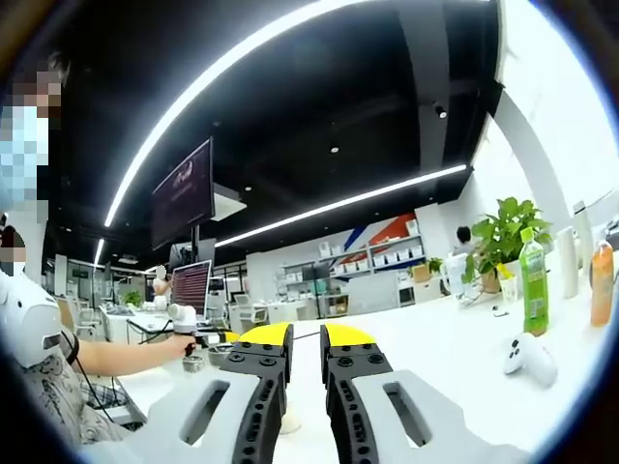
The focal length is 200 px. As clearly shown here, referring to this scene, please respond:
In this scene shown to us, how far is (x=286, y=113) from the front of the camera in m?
2.142

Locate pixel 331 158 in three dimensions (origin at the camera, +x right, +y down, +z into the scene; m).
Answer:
(0.377, -1.162, 3.094)

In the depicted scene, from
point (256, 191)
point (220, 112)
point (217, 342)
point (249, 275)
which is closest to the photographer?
point (217, 342)

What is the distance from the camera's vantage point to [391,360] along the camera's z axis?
375 mm

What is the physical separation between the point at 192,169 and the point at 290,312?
10.807ft

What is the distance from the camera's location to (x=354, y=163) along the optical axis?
3.316 metres

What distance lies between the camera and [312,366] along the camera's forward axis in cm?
43.2

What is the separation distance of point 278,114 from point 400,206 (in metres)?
4.151

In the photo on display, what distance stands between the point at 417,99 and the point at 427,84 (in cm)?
26.5

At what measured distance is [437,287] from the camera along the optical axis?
2385 millimetres

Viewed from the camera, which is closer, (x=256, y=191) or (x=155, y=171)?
(x=155, y=171)

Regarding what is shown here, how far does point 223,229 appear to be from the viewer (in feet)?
15.788

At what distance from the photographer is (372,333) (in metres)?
0.647

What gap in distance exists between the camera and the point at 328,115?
225.8 cm

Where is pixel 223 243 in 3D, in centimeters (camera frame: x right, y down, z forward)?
(-220.3, 33.0, 503.3)

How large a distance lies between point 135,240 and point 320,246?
216.64 inches

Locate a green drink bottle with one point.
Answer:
[533,288]

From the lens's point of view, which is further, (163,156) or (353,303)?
(163,156)
